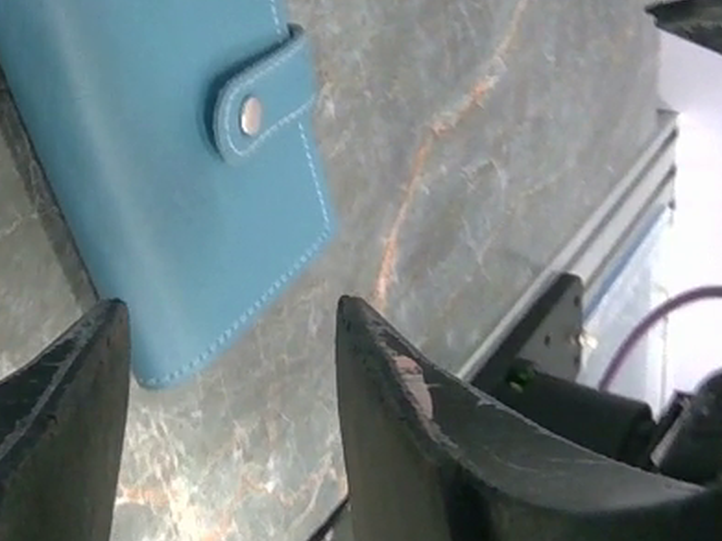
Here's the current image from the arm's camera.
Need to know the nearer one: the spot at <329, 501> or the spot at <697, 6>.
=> the spot at <697, 6>
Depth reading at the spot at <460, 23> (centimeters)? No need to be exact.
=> 31 cm
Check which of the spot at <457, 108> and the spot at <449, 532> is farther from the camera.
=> the spot at <457, 108>
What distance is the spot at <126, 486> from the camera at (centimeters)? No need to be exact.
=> 21 cm
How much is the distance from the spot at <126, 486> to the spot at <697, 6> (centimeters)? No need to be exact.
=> 17 cm
